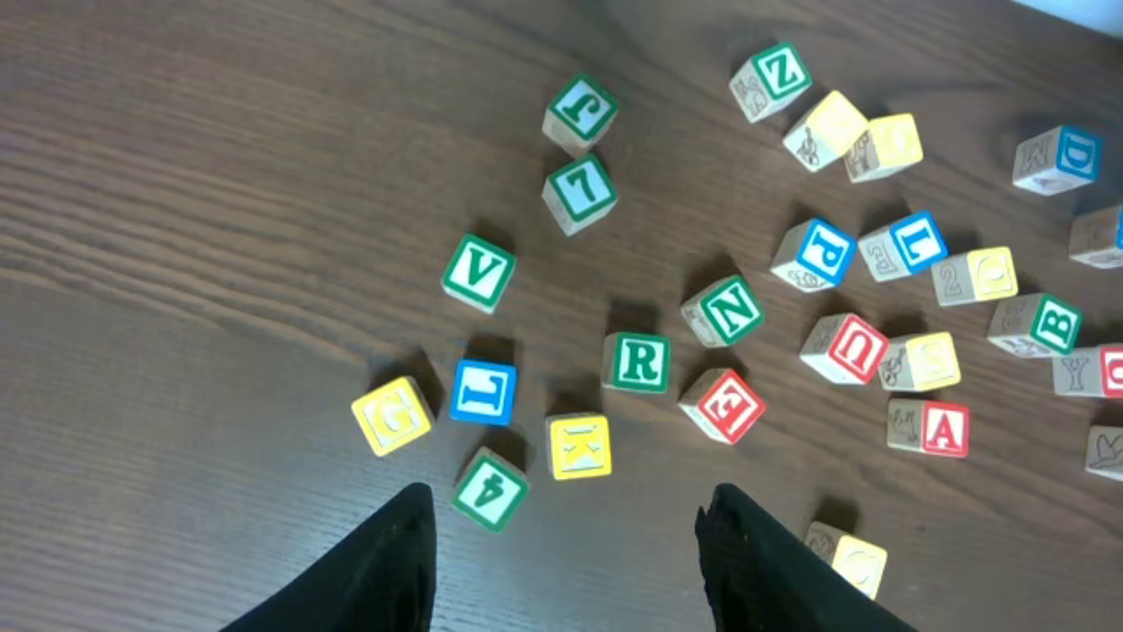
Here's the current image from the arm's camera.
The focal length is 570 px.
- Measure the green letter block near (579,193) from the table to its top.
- Around 3.0 centimetres
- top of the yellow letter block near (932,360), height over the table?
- Around 3.0 centimetres
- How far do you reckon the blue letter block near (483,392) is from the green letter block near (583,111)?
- Around 16.0 centimetres
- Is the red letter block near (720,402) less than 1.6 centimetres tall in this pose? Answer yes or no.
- No
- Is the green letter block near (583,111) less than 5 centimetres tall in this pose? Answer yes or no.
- Yes
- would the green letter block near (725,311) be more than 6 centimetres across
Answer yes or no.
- No
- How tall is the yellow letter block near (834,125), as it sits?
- Around 3.1 centimetres
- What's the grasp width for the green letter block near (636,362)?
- Around 3.4 centimetres
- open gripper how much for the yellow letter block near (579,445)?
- Around 3.1 centimetres
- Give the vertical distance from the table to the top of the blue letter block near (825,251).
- Around 3.0 centimetres
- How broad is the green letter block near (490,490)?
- Around 3.3 centimetres
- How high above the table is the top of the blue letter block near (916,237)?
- Around 3.0 centimetres
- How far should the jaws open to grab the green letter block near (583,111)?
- Around 3.3 centimetres
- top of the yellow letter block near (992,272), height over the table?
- Around 3.0 centimetres
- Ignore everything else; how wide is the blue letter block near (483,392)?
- Around 3.1 centimetres
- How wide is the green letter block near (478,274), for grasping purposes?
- Around 3.1 centimetres
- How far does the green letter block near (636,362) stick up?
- Around 3.0 centimetres
